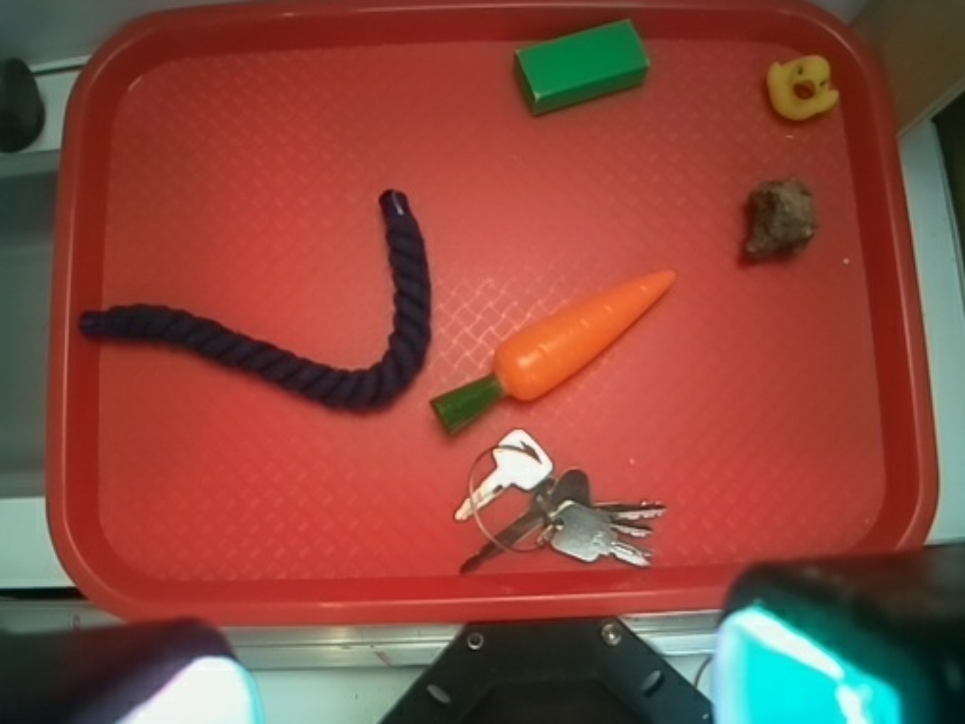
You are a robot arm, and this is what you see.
Which direction word would guide someone correctly about where the rock seen at 784,220 is relative to the keys seen at 560,516, left or right?
a: left
b: right
-> b
If a pan meant to centre the rock seen at 784,220 went the wrong way, which edge of the view would the rock seen at 784,220 drift toward, right or left?
a: right
b: left
-> a
If a detector's box for the yellow duck seen at 799,90 landed squarely on the toy carrot seen at 574,340, is the box displaced to the right or left of where it belongs?
a: right
b: left
-> b
Is there more horizontal room between the red tray seen at 125,138 and the right edge of the photo than between it and the left edge?
a: no
b: yes
-> b
In a 1x2 grid whose cells are indexed by increasing x, which cell contains the red tray seen at 125,138, column 1 or column 0?
a: column 1
b: column 0
-> b
